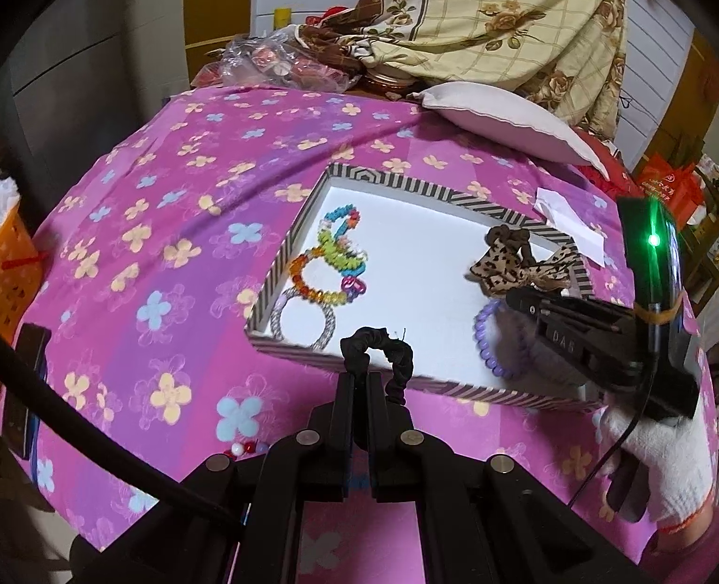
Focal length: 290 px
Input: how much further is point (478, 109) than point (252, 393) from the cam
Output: About 19.2 cm.
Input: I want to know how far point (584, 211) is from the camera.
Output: I'd say 43.2 cm.
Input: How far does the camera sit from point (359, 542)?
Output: Roughly 14.5 cm.
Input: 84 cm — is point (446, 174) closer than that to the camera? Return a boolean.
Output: true
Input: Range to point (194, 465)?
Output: That's 16.1 cm.
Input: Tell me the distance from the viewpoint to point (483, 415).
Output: That's 20.9 cm.
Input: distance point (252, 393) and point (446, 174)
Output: I'd say 39.0 cm.
